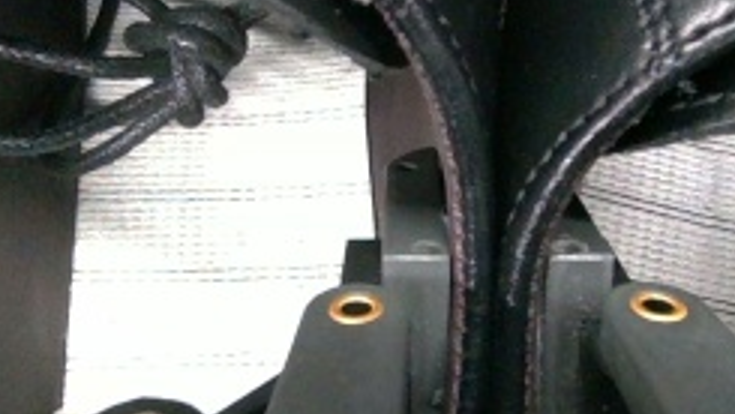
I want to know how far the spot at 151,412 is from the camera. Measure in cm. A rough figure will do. 6 cm.
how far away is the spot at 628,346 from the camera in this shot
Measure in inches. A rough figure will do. 3 in.
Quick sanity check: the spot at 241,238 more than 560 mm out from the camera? No.
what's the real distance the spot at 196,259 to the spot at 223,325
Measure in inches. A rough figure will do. 1 in.
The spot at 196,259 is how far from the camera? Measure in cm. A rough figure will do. 23 cm.
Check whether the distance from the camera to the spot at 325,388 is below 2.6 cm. No.
